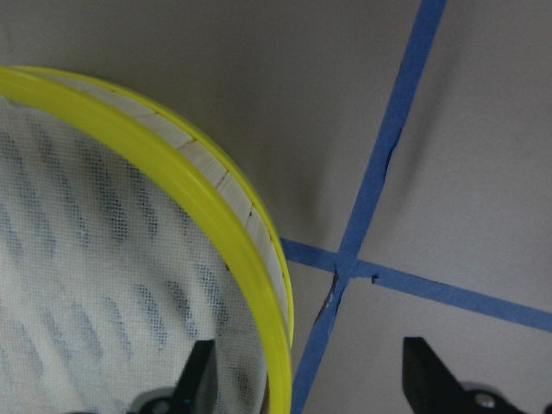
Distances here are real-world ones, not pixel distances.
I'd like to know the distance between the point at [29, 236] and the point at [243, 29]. about 12.6 cm
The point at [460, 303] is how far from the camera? about 19.6 cm
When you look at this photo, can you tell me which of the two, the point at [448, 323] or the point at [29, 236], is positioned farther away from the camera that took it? the point at [448, 323]
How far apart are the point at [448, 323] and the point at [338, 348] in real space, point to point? about 5.6 cm
